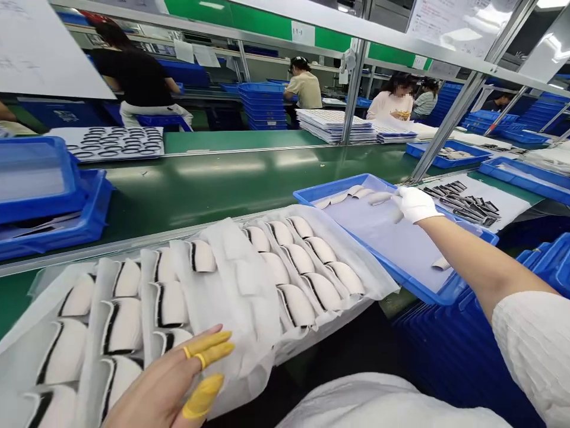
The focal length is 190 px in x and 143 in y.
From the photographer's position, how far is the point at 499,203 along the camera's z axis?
57.5cm

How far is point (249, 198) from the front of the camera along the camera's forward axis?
1.81 metres

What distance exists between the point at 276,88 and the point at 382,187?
2.08 metres

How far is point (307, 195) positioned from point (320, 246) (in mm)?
255

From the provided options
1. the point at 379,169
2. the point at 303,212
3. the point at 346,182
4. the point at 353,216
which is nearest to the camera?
the point at 303,212

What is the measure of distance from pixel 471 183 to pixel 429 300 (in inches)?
36.69

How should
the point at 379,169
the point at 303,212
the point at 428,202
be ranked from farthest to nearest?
the point at 379,169, the point at 303,212, the point at 428,202

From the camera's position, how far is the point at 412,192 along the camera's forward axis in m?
0.38

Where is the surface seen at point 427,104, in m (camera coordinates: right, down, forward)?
(2.333, -2.478, 2.537)

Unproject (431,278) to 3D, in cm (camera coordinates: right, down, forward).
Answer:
(37.2, 22.6, 39.2)

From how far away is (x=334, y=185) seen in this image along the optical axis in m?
0.67

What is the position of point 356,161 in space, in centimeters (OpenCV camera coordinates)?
(55.6, -55.3, 137.9)

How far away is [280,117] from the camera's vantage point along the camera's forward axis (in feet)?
7.67

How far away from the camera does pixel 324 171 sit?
144.1 centimetres

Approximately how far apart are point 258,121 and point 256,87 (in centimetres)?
41.0

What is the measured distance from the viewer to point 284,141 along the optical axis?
1.58m

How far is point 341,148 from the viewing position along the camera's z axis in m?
1.17

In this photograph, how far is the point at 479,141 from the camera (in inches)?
49.00

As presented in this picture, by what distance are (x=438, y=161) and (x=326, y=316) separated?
1.22 m

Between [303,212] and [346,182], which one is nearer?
[303,212]

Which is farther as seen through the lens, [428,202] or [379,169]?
[379,169]

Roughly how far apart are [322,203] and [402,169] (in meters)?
1.53
